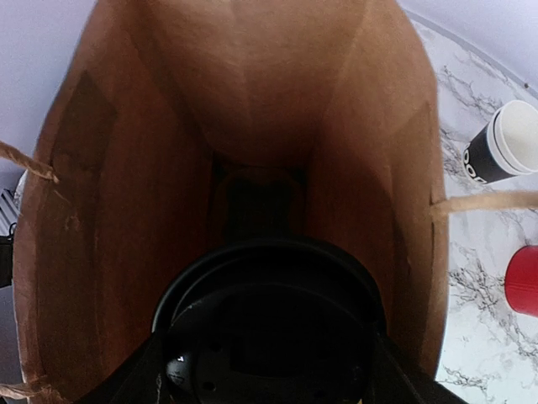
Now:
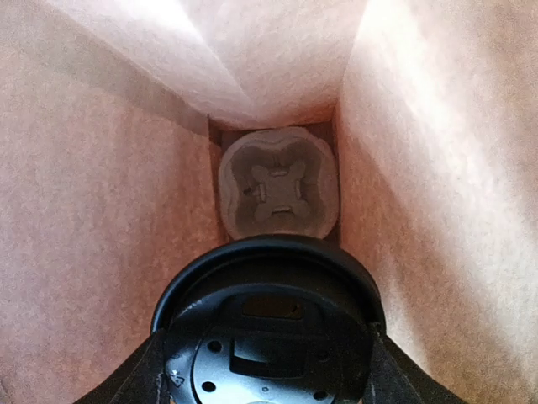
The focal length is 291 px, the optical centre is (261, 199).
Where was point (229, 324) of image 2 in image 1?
moved
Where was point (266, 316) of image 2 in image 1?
moved
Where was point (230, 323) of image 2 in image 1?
moved
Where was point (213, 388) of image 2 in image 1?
moved
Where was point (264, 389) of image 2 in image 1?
moved
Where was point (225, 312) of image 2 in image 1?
moved
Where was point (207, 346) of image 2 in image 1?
moved
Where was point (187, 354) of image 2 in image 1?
moved
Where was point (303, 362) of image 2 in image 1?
moved
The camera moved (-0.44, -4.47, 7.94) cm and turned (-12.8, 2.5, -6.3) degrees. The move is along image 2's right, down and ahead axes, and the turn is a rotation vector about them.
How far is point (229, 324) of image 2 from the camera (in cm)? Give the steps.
In image 1: it moved, so can't triangulate
Depth by eye ≈ 7.8 cm
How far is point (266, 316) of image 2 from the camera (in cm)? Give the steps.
In image 1: it moved, so can't triangulate
Depth by eye ≈ 7.9 cm
